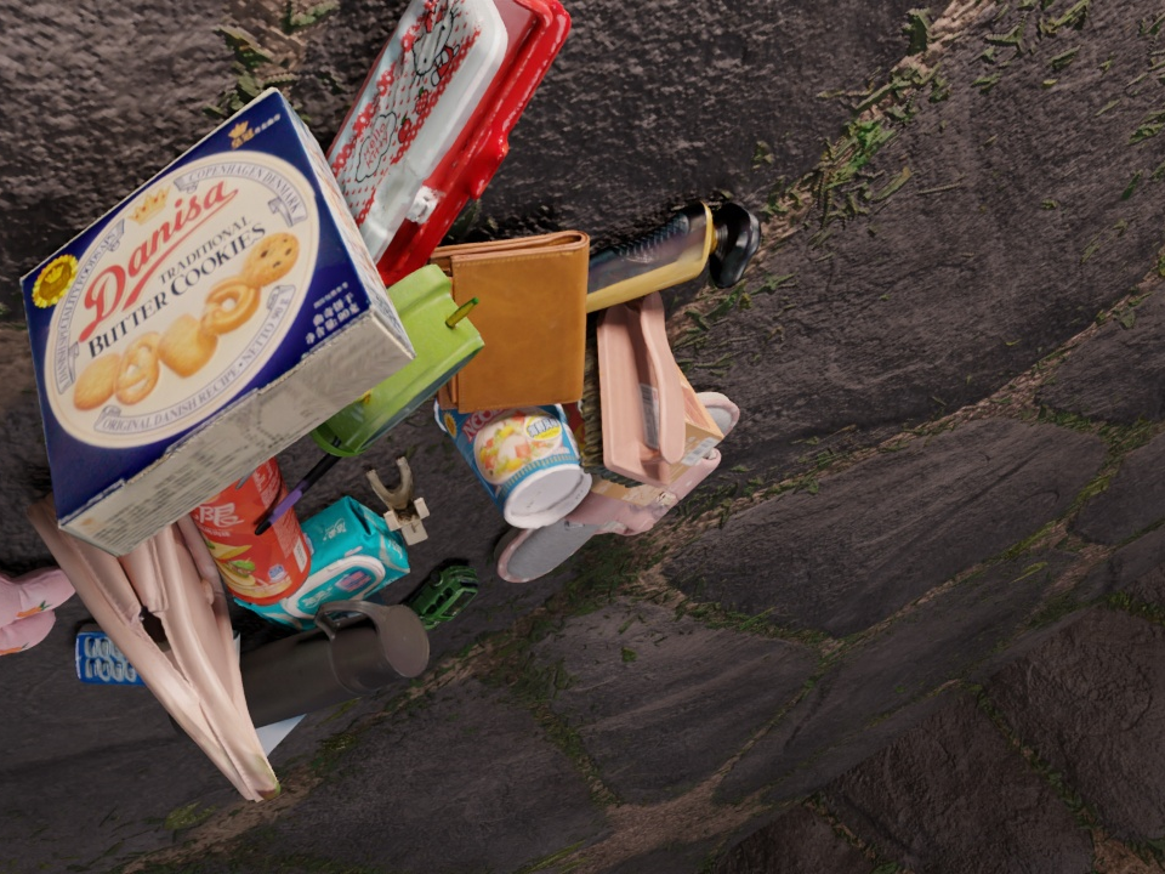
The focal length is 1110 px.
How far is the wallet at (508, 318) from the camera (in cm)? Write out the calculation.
Edges: (512, 238), (511, 409)
True size across the line of sight ≈ 11.5 cm
Size in pixels = √((512 − 511)² + (409 − 238)²) = 171 px
Distance = focal length × true size / size in pixels = 1110 × 11.5 / 171 = 74.6 cm
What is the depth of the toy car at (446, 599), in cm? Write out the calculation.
Edges: (419, 620), (473, 567)
True size across the line of sight ≈ 7.1 cm
Size in pixels = √((473 − 419)² + (620 − 567)²) = 76 px
Distance = focal length × true size / size in pixels = 1110 × 7.1 / 76 = 103.7 cm
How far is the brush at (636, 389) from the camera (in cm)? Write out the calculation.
Edges: (645, 296), (657, 486)
True size across the line of sight ≈ 13.8 cm
Size in pixels = √((657 − 645)² + (486 − 296)²) = 190 px
Distance = focal length × true size / size in pixels = 1110 × 13.8 / 190 = 80.6 cm
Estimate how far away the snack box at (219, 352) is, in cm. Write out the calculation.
Edges: (44, 441), (355, 221)
True size across the line of sight ≈ 19.1 cm
Size in pixels = √((355 − 44)² + (441 − 221)²) = 381 px
Distance = focal length × true size / size in pixels = 1110 × 19.1 / 381 = 55.6 cm
